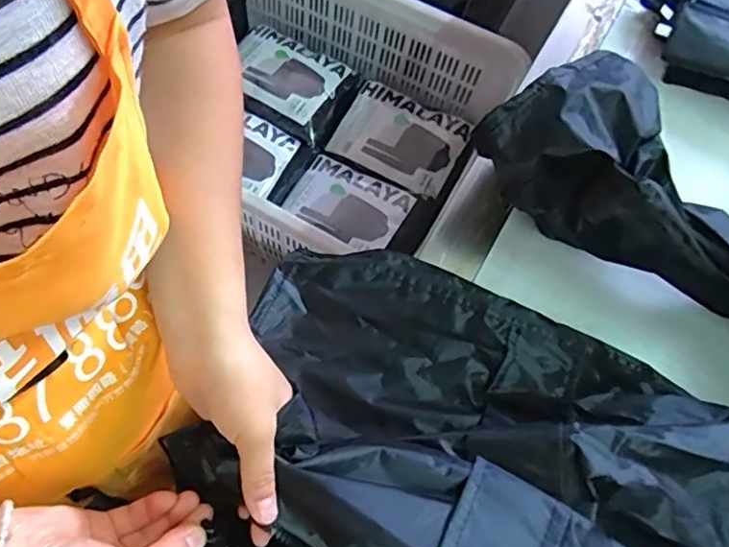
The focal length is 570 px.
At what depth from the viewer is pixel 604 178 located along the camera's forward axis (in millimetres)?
431

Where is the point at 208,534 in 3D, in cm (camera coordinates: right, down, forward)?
(-9.1, 15.1, 32.9)

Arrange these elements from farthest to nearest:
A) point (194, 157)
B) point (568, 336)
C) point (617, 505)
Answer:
1. point (568, 336)
2. point (617, 505)
3. point (194, 157)

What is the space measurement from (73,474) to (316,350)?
0.635 feet

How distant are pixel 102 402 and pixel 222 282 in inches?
4.10

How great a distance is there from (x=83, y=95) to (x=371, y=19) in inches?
45.28

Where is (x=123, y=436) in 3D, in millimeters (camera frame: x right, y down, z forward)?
(-157, 106, 359)

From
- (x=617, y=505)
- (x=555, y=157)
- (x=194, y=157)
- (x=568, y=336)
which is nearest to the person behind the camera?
(x=194, y=157)

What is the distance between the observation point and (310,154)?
1254 millimetres

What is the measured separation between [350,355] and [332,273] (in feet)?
0.24

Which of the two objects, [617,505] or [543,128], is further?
[543,128]

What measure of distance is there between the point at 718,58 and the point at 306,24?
0.95m

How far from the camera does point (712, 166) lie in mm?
567

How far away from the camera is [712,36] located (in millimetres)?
581

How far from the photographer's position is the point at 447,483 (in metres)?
0.35

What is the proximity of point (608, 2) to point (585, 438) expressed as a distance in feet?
1.60

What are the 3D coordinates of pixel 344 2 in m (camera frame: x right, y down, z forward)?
(-0.047, -0.593, 1.234)

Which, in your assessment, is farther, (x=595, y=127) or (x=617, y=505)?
(x=595, y=127)

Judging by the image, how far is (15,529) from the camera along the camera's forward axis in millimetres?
276

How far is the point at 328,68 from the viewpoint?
128.1cm

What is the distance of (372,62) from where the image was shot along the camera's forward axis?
1.30 m

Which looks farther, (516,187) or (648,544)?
(516,187)

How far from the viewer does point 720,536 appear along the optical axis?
38.1 cm
